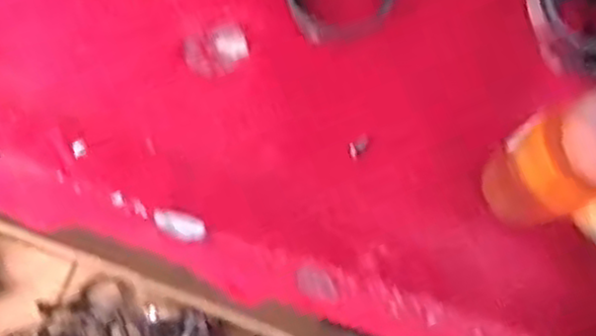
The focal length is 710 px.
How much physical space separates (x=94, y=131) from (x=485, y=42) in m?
0.263

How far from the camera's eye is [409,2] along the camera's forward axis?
471mm

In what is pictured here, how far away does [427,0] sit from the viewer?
472mm

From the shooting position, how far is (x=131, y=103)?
48.1 centimetres

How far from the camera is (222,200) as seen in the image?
46.4 centimetres

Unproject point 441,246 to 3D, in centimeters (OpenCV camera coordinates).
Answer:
(9.2, 5.0, 44.7)

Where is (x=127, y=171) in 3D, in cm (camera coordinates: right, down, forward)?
(-10.8, 0.3, 46.9)

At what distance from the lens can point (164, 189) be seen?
46.5cm

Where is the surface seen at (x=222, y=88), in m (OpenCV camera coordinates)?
(-0.049, -0.052, 0.482)

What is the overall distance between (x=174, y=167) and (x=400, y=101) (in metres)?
0.153

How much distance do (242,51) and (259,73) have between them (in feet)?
0.059

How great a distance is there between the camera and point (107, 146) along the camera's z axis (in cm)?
47.3

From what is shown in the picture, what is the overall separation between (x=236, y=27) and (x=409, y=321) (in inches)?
8.84

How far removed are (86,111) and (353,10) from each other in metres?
0.186

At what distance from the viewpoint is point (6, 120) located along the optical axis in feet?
1.573

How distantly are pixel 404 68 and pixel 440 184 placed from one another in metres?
0.080

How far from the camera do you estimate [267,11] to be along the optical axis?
48.6 cm

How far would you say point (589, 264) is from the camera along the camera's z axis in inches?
16.42
